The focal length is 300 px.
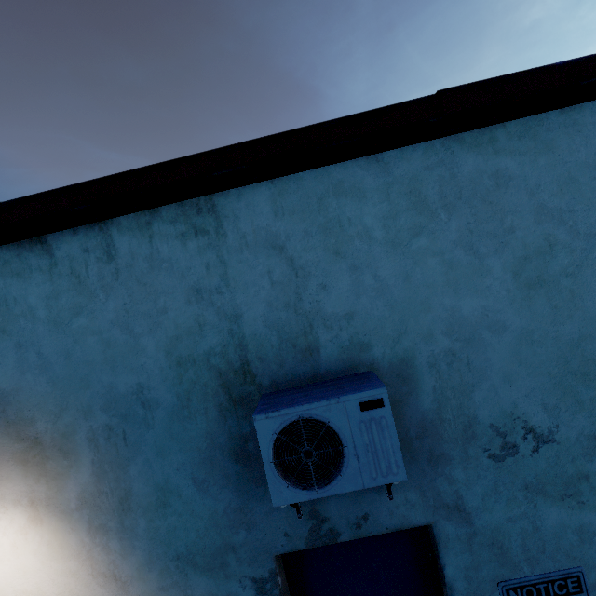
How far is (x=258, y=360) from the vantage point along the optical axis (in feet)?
6.96

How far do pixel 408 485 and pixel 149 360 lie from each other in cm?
203

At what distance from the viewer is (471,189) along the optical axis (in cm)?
207

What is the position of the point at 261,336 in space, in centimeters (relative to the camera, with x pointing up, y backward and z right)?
(-27, -212, -26)

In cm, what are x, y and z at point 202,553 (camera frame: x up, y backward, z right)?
(-183, -213, -68)

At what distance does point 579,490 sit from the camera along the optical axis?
204 cm

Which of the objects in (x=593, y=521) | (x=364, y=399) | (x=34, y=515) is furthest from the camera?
(x=34, y=515)

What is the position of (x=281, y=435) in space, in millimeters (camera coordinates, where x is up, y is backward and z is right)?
(-824, -1787, -98)

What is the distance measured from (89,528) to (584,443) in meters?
3.54

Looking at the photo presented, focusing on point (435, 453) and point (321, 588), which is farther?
point (321, 588)

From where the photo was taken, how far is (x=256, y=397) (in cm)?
212

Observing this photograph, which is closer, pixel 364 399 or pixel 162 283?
pixel 364 399

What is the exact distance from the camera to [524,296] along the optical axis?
2.05 m

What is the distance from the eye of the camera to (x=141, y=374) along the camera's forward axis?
7.06ft

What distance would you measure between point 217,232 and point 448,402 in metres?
2.02

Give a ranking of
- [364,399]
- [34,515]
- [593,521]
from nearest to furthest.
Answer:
[364,399] → [593,521] → [34,515]

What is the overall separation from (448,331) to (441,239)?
64 centimetres

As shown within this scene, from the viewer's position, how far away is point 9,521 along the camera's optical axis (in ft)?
7.17

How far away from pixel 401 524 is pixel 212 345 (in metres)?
1.83

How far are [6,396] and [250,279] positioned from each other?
78.4 inches

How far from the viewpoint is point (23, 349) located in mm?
2182

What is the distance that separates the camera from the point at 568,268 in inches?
80.5
